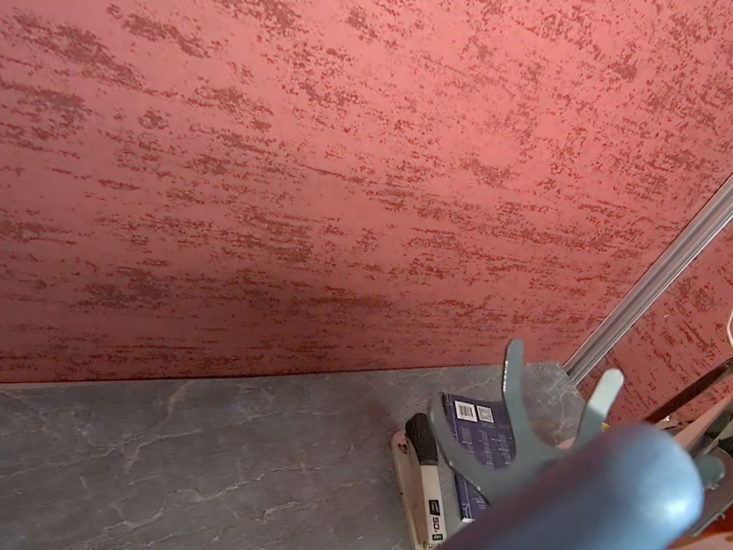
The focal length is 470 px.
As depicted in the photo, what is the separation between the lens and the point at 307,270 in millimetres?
529

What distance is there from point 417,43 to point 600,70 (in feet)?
0.66

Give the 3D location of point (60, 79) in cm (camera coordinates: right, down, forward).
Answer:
(-19.7, -11.8, 36.0)

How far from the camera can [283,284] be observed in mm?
534

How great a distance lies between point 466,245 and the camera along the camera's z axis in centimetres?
57.3

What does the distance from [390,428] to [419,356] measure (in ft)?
0.41

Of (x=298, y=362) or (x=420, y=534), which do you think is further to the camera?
(x=298, y=362)

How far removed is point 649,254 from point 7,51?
796mm

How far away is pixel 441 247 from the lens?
562mm

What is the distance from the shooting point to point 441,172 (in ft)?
1.61

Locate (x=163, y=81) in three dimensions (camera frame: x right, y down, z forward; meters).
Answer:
(-0.139, -0.126, 0.375)

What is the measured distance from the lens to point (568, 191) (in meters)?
0.56

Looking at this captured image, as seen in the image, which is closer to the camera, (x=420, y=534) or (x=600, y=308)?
(x=420, y=534)

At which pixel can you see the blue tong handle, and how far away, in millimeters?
[588, 508], 65 millimeters

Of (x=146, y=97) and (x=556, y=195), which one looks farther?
(x=556, y=195)

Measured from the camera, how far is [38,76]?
14.04 inches

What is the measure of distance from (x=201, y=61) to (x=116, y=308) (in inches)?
9.71

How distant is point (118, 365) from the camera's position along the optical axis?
54.7 cm
